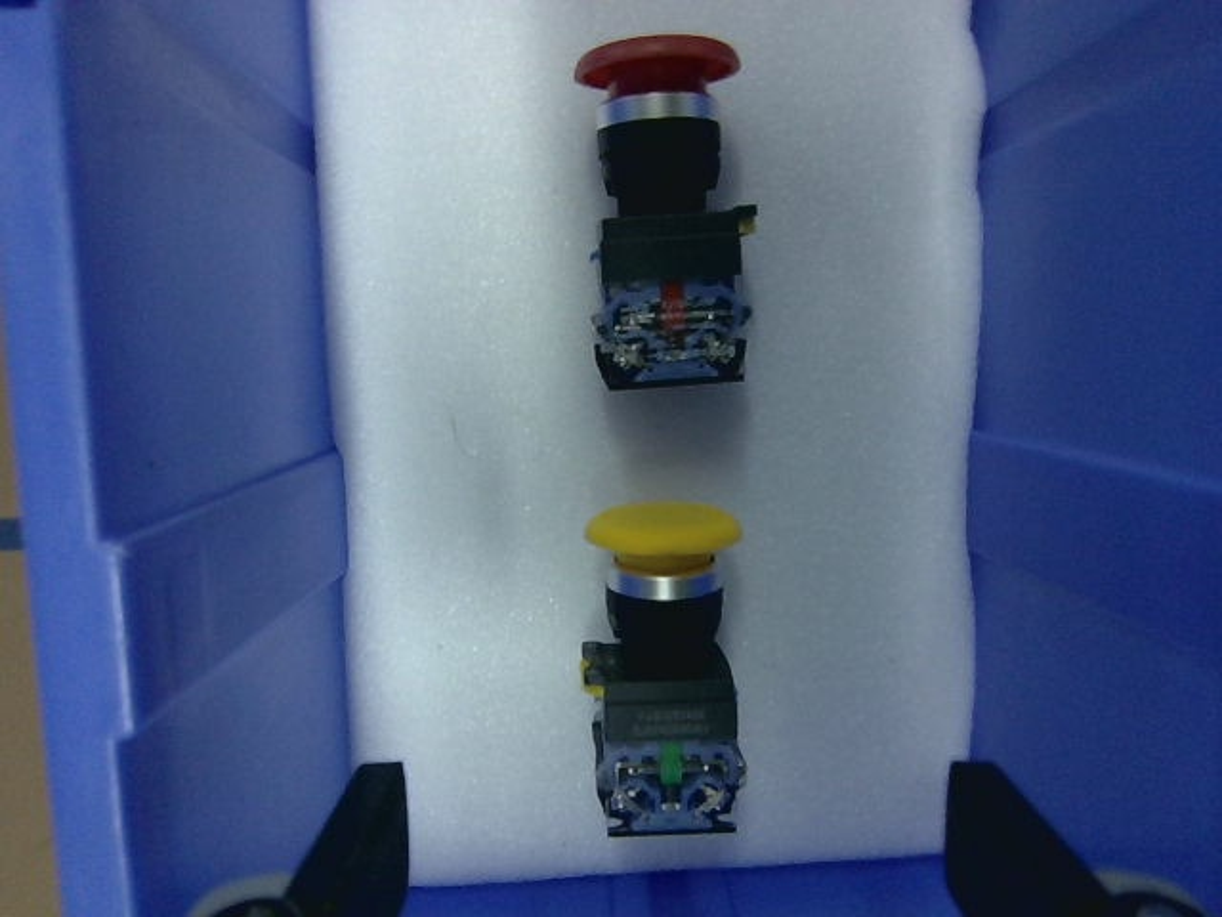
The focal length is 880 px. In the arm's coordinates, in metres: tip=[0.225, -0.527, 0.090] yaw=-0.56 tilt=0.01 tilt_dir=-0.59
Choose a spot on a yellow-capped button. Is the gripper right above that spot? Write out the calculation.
Yellow-capped button: at (663, 648)
Going straight down, the gripper lands at: (668, 691)
Offset right in the image ≈ -0.001 m
Offset up in the image ≈ 0.009 m
Image right, in the arm's axes = (cos(yaw), sin(yaw)) = (cos(-0.56), sin(-0.56)) = (0.847, -0.531)
Image up, in the arm's axes = (-sin(yaw), cos(yaw)) = (0.531, 0.847)
Move = offset right × image right + offset up × image up = -0.001 × (0.847, -0.531) + 0.009 × (0.531, 0.847) = (0.004, 0.008) m
Goal = tip + move = (0.225, -0.527) + (0.004, 0.008) = (0.229, -0.519) m
Length of the move = √(0.004² + 0.008²) = 0.009 m
Lined up (within 0.02 m)? 0.009 < 0.02, so yes
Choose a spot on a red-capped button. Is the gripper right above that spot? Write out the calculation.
Red-capped button: at (659, 211)
Going straight down, the gripper lands at: (668, 691)
Offset right in the image ≈ 0.000 m
Offset up in the image ≈ 0.110 m
Image right, in the arm's axes = (cos(yaw), sin(yaw)) = (cos(-0.56), sin(-0.56)) = (0.847, -0.531)
Image up, in the arm's axes = (-sin(yaw), cos(yaw)) = (0.531, 0.847)
Move = offset right × image right + offset up × image up = 0.000 × (0.847, -0.531) + 0.110 × (0.531, 0.847) = (0.058, 0.093) m
Goal = tip + move = (0.225, -0.527) + (0.058, 0.093) = (0.283, -0.434) m
Length of the move = √(0.058² + 0.093²) = 0.110 m
Lined up (within 0.02 m)? 0.110 ≥ 0.02, so no
